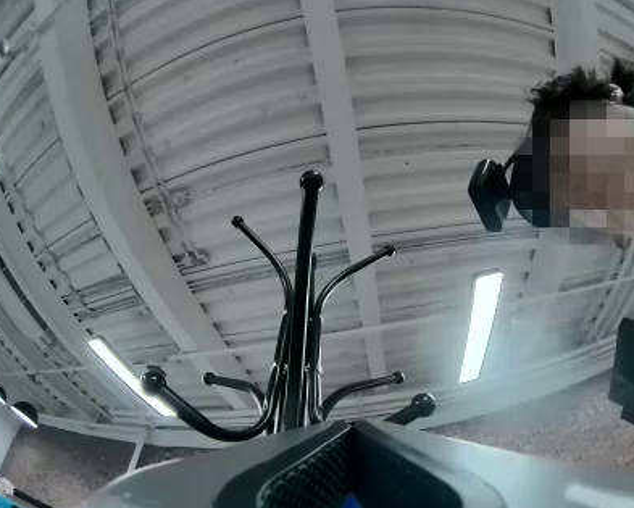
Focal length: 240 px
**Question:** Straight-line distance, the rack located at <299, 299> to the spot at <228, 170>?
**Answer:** about 5.0ft

